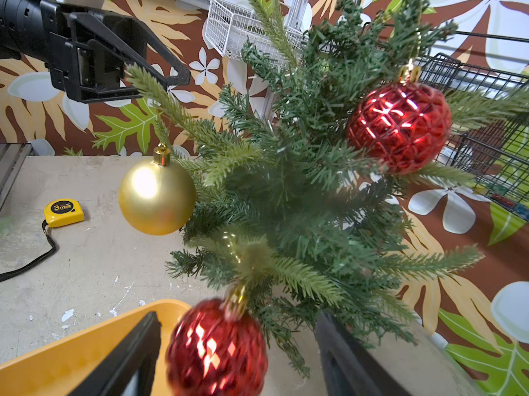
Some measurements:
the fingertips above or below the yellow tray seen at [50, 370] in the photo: above
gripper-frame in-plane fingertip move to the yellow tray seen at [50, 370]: 20.7 centimeters left, 18.0 centimeters down
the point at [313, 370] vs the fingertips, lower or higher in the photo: lower
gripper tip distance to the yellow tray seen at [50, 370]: 28.4 centimeters
